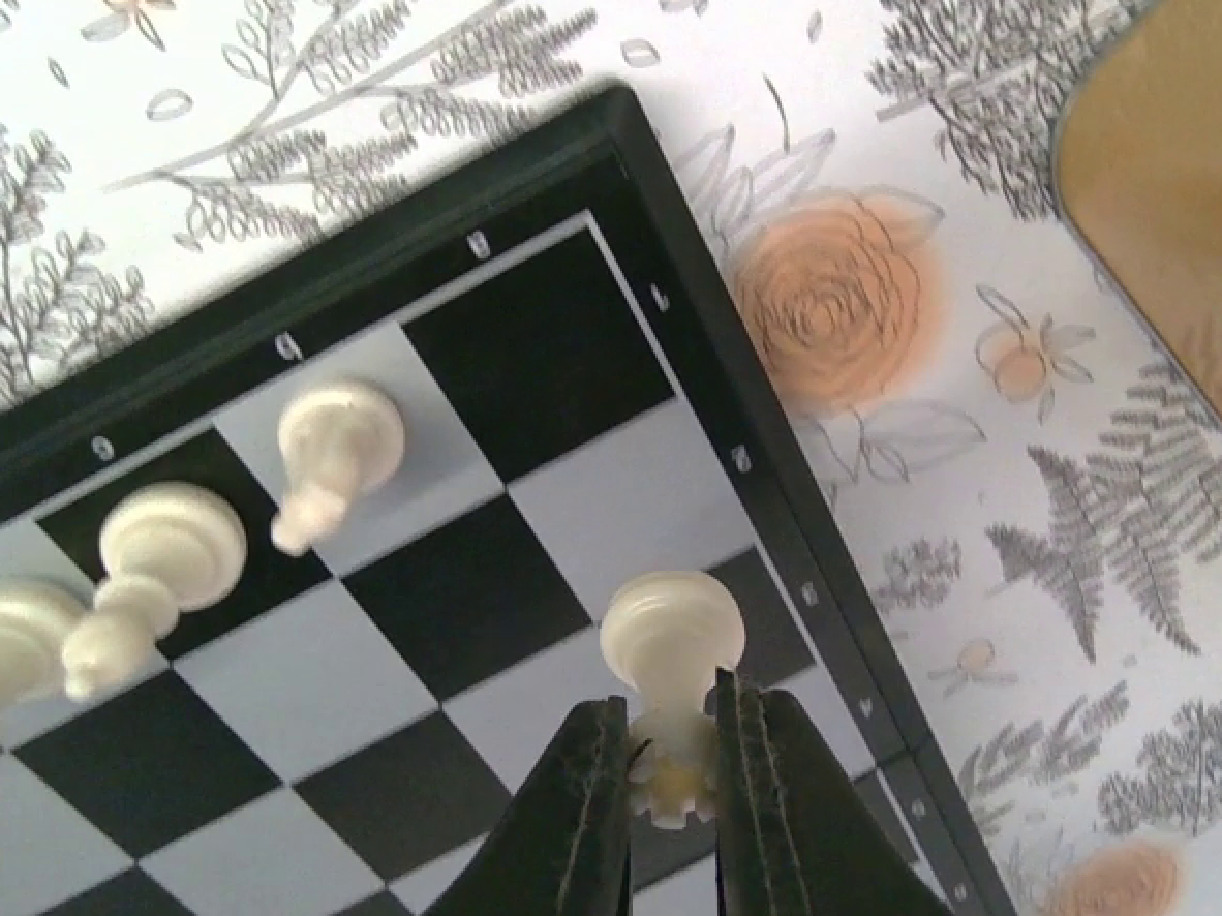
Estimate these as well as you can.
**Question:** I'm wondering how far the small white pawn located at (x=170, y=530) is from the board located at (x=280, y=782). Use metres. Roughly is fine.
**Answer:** About 0.06 metres.

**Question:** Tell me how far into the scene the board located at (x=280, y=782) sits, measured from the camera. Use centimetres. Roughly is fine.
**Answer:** Close to 16 centimetres.

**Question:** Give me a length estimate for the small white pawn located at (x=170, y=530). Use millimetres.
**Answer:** Roughly 30 millimetres at its longest.

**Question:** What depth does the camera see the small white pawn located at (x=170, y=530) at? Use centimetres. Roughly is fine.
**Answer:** About 13 centimetres from the camera.

